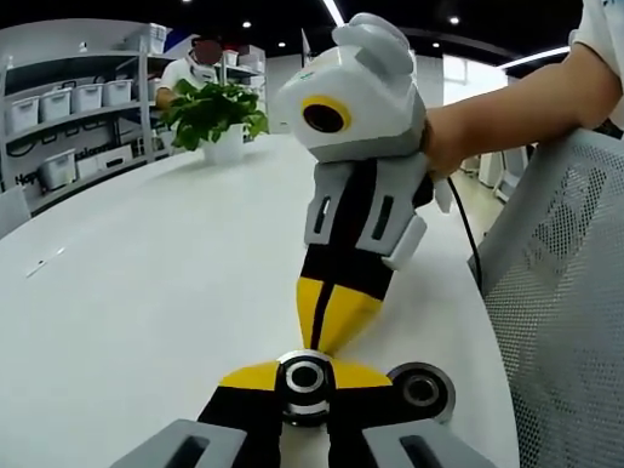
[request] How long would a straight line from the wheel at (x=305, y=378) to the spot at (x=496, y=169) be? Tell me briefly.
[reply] Roughly 426.9 centimeters in a straight line.
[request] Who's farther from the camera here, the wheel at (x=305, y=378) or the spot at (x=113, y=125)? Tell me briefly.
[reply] It would be the spot at (x=113, y=125).
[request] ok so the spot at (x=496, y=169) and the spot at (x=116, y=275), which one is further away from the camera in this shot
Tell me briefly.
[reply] The spot at (x=496, y=169) is more distant.
